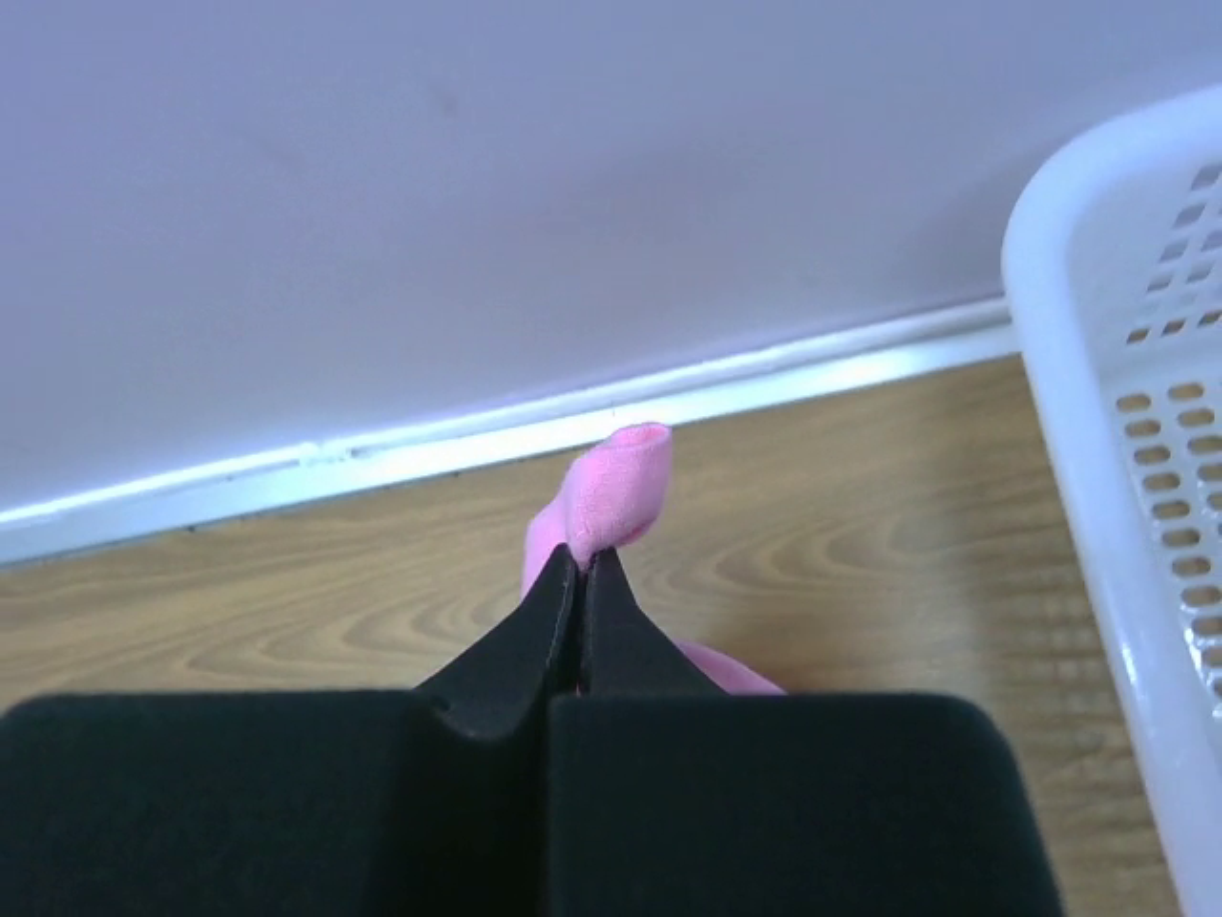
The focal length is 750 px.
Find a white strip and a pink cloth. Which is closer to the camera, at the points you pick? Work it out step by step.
White strip: at (957, 335), depth ~ 28.9 cm
Pink cloth: at (608, 501), depth ~ 14.4 cm
Depths: 14.4 < 28.9
Closer to the camera: pink cloth
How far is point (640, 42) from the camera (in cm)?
15.5
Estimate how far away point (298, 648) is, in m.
0.345
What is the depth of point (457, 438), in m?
0.347
